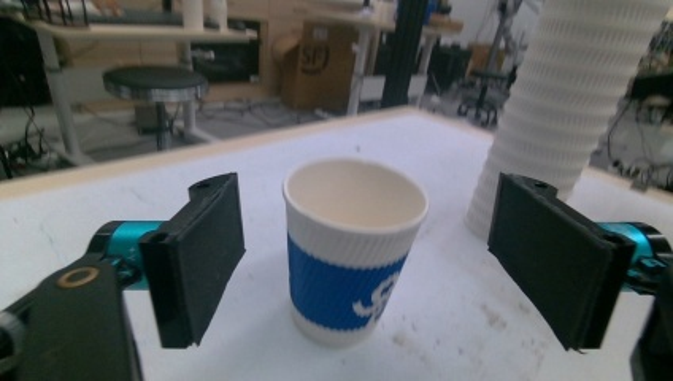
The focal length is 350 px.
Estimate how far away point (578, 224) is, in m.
0.074
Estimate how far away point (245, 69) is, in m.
2.670
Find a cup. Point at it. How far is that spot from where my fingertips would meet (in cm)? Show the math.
Where the fingertips would meet: pixel (366, 213), depth ≈ 11.4 cm
Cup: pixel (354, 251), depth ≈ 15.7 cm
Ahead = object depth − fingertip depth = 15.7 − 11.4 = 4.3 cm
Right of the fingertips ≈ -0.1 cm
Down from the fingertips ≈ 2.0 cm
Total distance = √(ahead² + right² + down²) = √(4.3² + (-0.1)² + 2.0²) = 4.7 cm
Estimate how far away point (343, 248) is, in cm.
15.6
